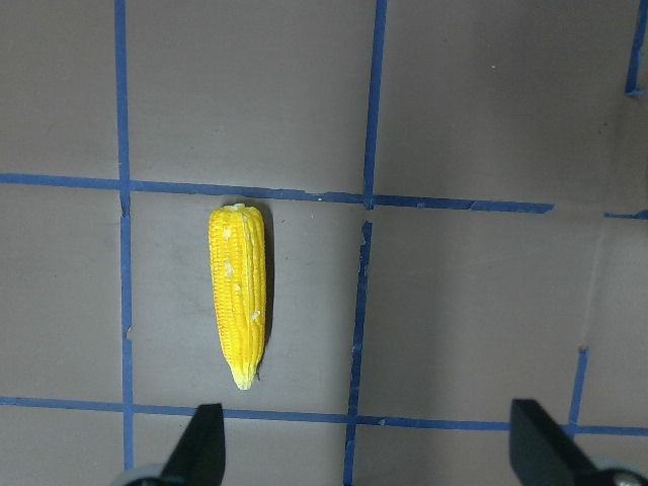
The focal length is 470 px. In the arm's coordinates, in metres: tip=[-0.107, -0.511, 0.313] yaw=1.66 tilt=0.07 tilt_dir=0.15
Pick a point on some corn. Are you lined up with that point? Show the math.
Corn: pixel (237, 245)
Going straight down, the gripper lands at: (337, 246)
Error right in the image ~ -0.091 m
Error up in the image ~ 0.011 m
Image right, in the arm's axes = (cos(yaw), sin(yaw)) = (cos(1.66), sin(1.66)) = (-0.089, 0.996)
Image up, in the arm's axes = (-sin(yaw), cos(yaw)) = (-0.996, -0.089)
Move = error right * image right + error up * image up = -0.091 * (-0.089, 0.996) + 0.011 * (-0.996, -0.089) = (-0.003, -0.092) m
Target = tip + move = (-0.107, -0.511) + (-0.003, -0.092) = (-0.110, -0.603) m
Distance to move = sqrt((-0.003)**2 + (-0.092)**2) = 0.092 m
Lined up (within 0.02 m)? 0.092 >= 0.02, so no
